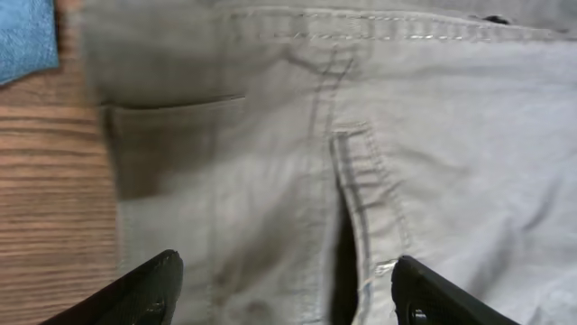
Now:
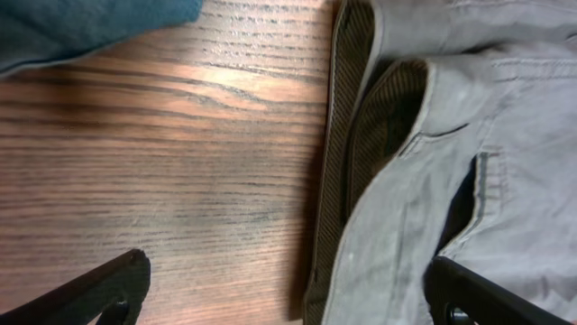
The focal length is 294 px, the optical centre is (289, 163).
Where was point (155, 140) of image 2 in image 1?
[49, 178]
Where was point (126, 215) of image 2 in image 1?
[27, 254]
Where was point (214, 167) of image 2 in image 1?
[112, 202]
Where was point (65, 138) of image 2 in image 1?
out of view
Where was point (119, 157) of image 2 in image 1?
[14, 196]
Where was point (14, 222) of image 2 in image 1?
out of view
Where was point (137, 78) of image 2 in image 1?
[24, 121]
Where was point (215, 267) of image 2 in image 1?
hidden
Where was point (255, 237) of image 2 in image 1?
hidden
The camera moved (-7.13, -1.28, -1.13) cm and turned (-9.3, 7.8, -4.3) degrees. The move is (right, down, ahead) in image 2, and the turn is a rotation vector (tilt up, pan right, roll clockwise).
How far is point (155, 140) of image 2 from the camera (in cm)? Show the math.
Same point in image 1: (49, 178)
Lens distortion: small
Corrected for the turn = (49, 178) rotated by (9.3, -7.8, 4.3) degrees = (-28, 106)
Parallax in x = -28 - 155 = -183 px
Pixels from centre = -28 - 289 = -317 px
Depth = (focal length · move right - pixels from centre · move ahead) / parallax = (294 · (-7.13) - (-317) · (-1.13)) / (-183) = (-2096.22 - 358.21) / (-183) = -2454.43 / (-183) = 13.4 cm
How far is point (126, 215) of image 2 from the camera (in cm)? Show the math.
Same point in image 1: (27, 254)
Lens distortion: small
Corrected for the turn = (27, 254) rotated by (9.3, -7.8, 4.3) degrees = (-49, 190)
Parallax in x = -49 - 126 = -175 px
Pixels from centre = -49 - 289 = -338 px
Depth = (focal length · move right - pixels from centre · move ahead) / parallax = (294 · (-7.13) - (-338) · (-1.13)) / (-175) = (-2096.22 - 381.94) / (-175) = -2478.16 / (-175) = 14.2 cm
